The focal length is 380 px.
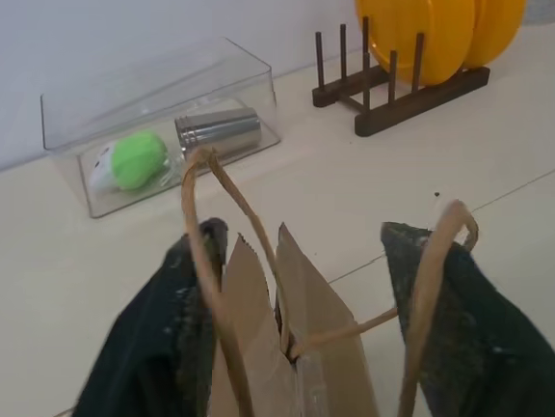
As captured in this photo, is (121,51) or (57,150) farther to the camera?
(121,51)

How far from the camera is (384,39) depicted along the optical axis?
495 millimetres

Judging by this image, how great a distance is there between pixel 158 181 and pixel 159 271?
0.37m

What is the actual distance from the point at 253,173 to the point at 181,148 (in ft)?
0.28

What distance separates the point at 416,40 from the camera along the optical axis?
0.43m

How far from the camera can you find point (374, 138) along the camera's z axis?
45.7cm

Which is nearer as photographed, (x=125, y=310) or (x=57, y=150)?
(x=125, y=310)

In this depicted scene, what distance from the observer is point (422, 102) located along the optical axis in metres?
0.47

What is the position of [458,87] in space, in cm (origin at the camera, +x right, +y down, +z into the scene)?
(23.3, -15.6, 49.0)

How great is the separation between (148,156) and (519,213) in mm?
364

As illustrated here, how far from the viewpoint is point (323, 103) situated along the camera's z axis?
526 mm

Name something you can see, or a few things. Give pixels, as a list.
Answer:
- twisted-cord handles (203,269)

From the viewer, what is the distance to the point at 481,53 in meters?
0.47

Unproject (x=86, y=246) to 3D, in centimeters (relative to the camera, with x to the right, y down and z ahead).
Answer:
(-19.6, 3.9, 39.1)

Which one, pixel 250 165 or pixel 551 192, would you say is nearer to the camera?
pixel 551 192

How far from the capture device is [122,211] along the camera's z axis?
0.42 meters

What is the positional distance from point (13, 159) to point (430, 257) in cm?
60.3

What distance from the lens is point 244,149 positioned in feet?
1.48
